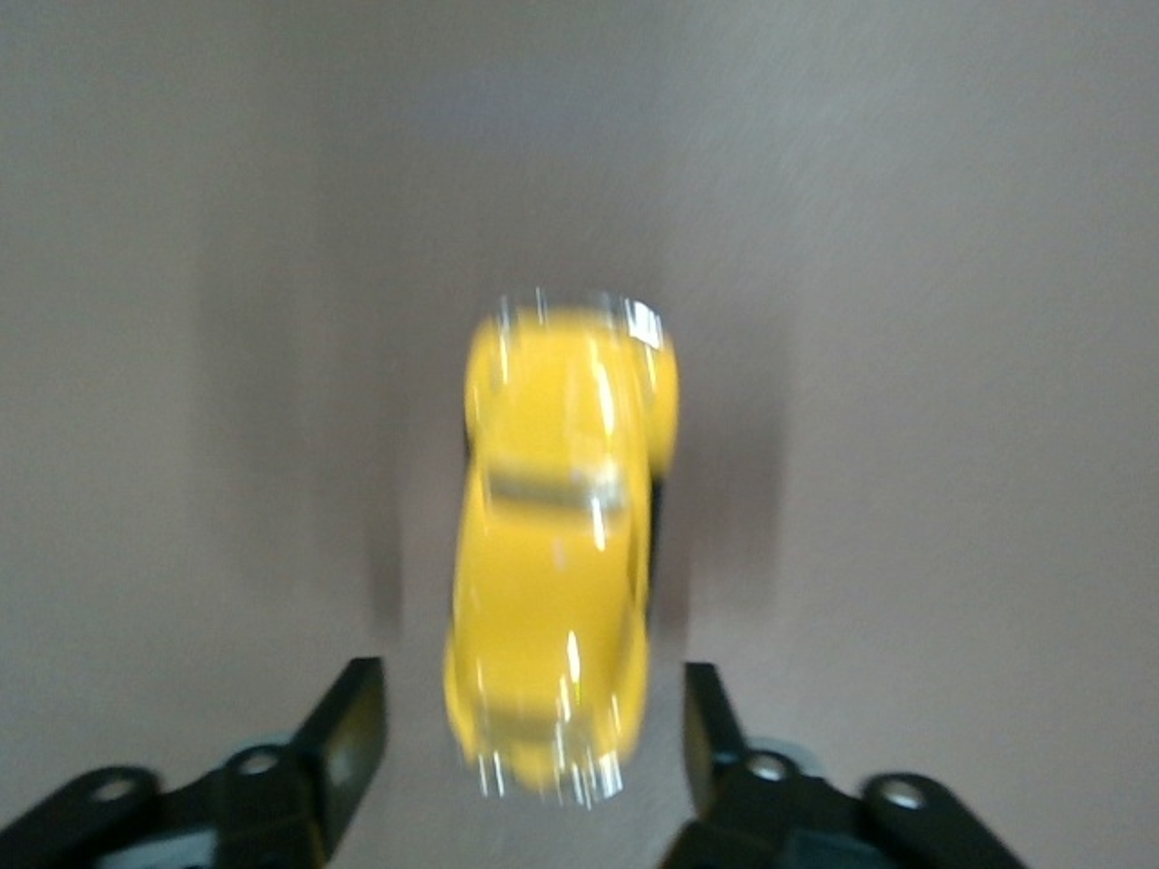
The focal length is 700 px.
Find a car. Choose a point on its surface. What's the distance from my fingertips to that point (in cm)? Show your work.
Where the fingertips would meet: pixel (537, 692), depth ≈ 16.4 cm
Car: pixel (573, 384), depth ≈ 12.8 cm
Forward = object depth - fingertip depth = 12.8 - 16.4 = -3.6 cm
Right of the fingertips ≈ 0.9 cm
Down from the fingertips ≈ -6.9 cm
Straight-line distance = sqrt(forward^2 + right^2 + down^2) = sqrt((-3.6)^2 + 0.9^2 + (-6.9)^2) = 7.8 cm
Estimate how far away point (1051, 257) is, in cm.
15.8
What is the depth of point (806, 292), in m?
0.161
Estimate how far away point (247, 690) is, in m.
0.174
